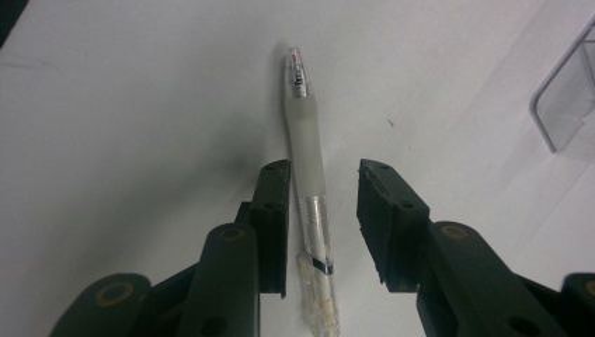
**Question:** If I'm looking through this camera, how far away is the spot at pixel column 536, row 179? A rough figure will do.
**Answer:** About 20 cm.

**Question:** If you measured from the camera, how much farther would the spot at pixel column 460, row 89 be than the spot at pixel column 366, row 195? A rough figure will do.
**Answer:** About 5 cm.

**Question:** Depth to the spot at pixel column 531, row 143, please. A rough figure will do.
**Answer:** About 18 cm.

